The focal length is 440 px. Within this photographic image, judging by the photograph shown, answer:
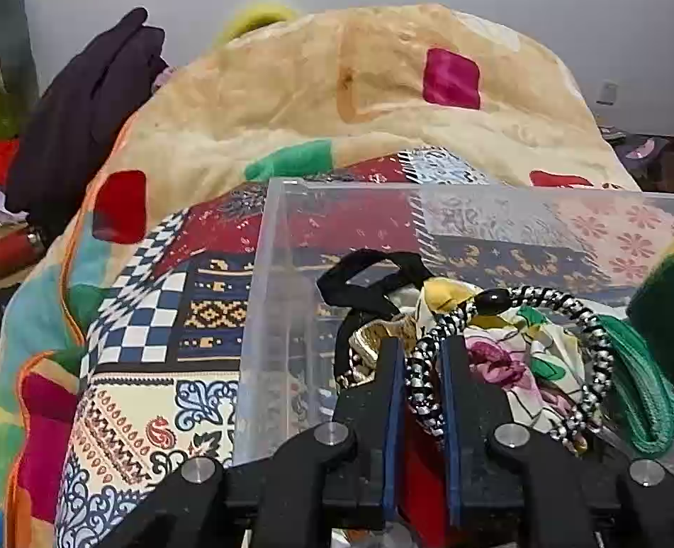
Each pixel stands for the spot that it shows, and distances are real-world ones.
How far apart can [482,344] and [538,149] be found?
466 millimetres

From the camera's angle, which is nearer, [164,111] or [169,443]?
[169,443]

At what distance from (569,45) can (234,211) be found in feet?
4.894

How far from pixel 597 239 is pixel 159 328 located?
249 millimetres

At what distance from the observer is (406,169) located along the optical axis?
37.0 centimetres

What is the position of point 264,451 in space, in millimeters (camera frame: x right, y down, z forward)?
(-20, 46, 106)

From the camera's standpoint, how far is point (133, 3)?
1.115 meters

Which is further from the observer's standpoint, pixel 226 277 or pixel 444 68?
pixel 444 68

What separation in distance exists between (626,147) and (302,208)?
1326 mm

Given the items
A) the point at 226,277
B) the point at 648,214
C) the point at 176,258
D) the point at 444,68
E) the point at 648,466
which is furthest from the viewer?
the point at 444,68

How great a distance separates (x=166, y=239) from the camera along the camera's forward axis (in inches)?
14.33

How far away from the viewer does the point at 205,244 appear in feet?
0.967

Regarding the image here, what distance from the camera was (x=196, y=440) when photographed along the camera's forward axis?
18.2cm

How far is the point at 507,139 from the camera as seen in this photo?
48.8 centimetres

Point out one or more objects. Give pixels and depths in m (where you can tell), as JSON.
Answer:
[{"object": "black-and-white braided hair tie", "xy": [580, 317]}, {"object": "floral cloth", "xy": [519, 357], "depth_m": 0.123}, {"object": "beige blanket", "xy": [356, 80], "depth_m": 0.530}, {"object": "clear plastic bin", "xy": [285, 236]}, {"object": "black band", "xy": [370, 278]}]

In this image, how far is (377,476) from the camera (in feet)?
0.236

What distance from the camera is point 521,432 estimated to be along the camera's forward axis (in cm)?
7.4

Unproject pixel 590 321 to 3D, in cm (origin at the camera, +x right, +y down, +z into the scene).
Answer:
(8.2, 1.7, 12.5)
